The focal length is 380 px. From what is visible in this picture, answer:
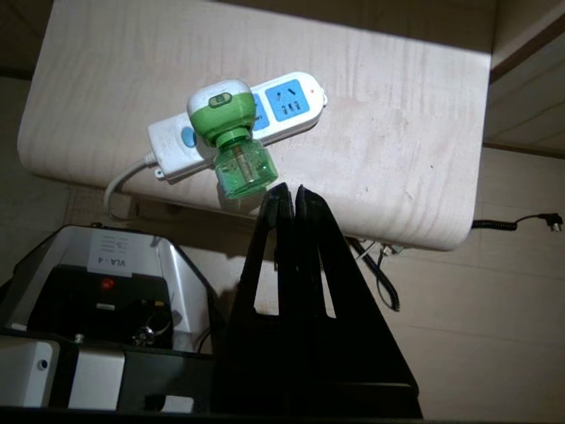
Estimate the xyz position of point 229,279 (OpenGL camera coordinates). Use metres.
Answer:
(-0.161, -0.195, -1.106)

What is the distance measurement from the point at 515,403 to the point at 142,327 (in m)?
1.132

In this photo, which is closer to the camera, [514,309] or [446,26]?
[446,26]

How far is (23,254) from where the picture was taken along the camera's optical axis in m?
1.081

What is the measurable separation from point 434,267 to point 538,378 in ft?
1.509

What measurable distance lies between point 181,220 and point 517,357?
1.113 m

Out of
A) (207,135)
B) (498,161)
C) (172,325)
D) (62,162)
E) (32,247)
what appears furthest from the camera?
(498,161)

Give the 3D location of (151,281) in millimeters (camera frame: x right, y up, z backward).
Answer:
(-308, -161, -868)

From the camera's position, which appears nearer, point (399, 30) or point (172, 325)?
point (399, 30)

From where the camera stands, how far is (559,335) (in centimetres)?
123.0

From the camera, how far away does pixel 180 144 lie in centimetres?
35.7

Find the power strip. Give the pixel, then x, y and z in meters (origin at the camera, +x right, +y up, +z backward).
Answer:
(288, 106), at (0.004, 0.103, -0.369)

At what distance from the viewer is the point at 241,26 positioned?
412mm

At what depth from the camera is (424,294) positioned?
3.993ft

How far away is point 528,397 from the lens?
1.205 metres

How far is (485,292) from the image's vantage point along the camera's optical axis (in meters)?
1.229

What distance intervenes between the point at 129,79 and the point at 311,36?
0.201m

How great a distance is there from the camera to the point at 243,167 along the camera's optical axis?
298 millimetres

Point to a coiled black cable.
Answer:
(382, 277)
